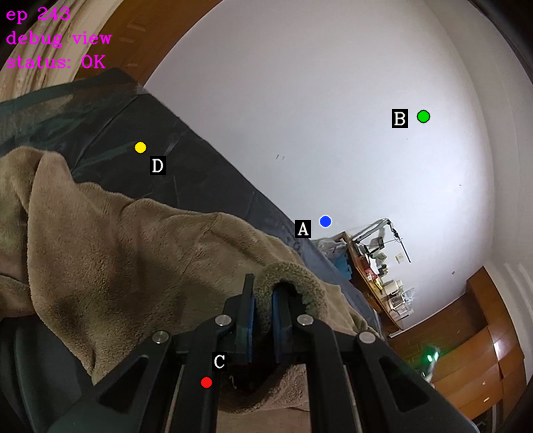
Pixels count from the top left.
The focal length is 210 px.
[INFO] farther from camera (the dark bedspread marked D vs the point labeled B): point labeled B
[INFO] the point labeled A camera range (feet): 5.7
